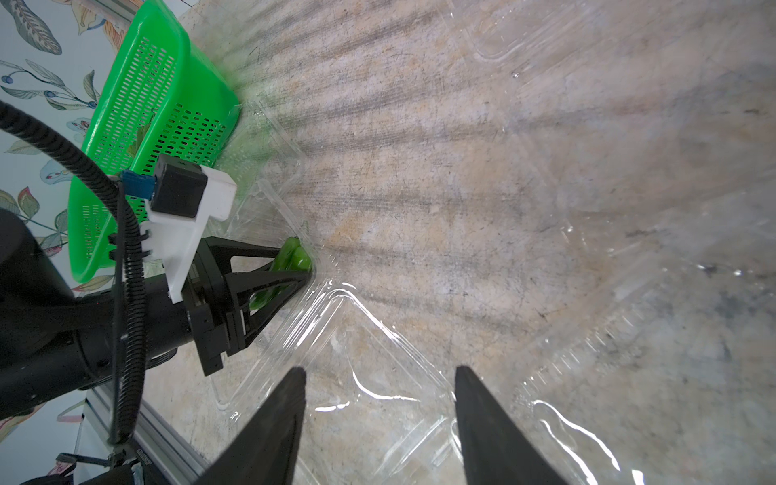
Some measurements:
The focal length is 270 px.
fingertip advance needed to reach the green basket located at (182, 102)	0.29 m
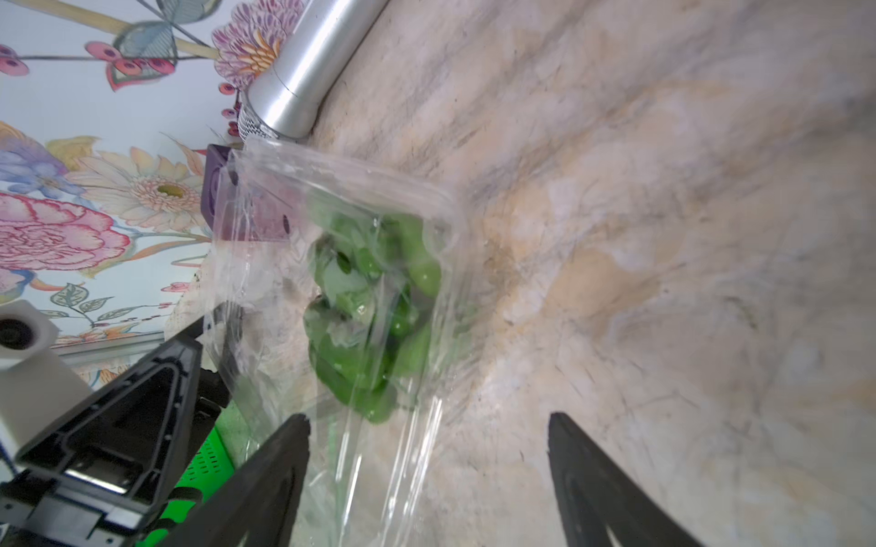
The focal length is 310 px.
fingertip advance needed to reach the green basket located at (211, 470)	0.15 m
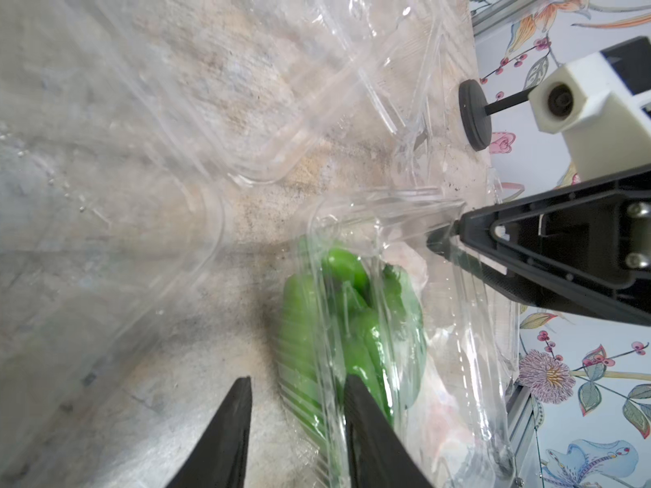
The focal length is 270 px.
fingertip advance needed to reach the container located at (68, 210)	0.03 m
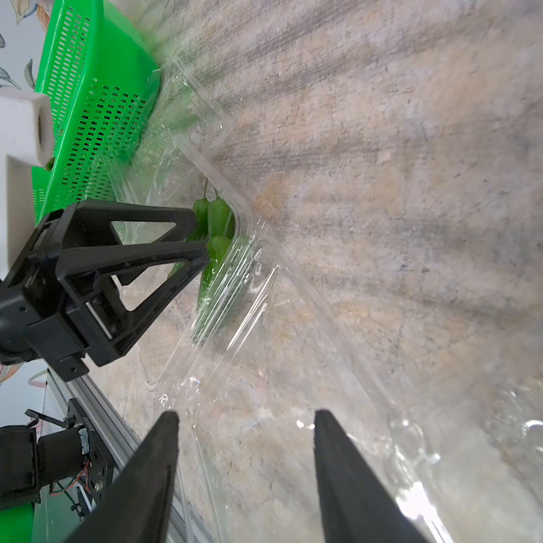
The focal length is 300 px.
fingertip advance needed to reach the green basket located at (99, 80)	0.32 m
